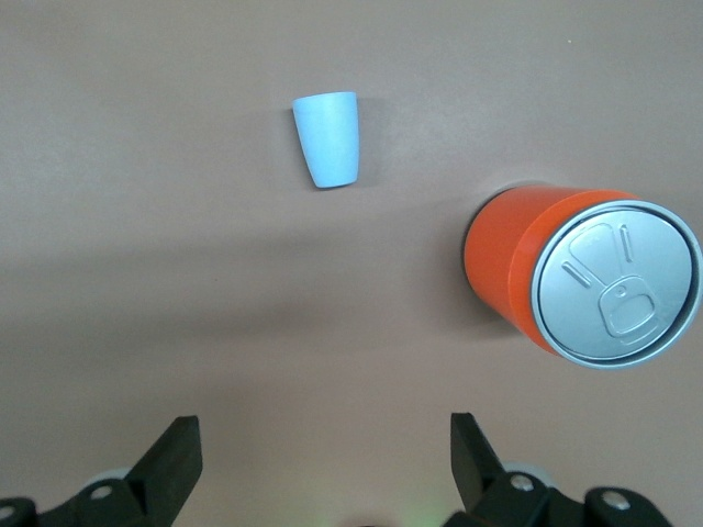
**Question:** Loading items starting from the right side of the image, is the light-blue cup loaded before or after the grey lid?
**Answer:** after

**Question:** If tape were laid horizontally from the left edge of the picture, which would it reach using less tape, the light-blue cup or the grey lid?
**Answer:** the light-blue cup

**Question:** If you slide a sheet of paper up over the printed photo from its bottom edge, which of the grey lid or the light-blue cup gets hidden first?
**Answer:** the grey lid

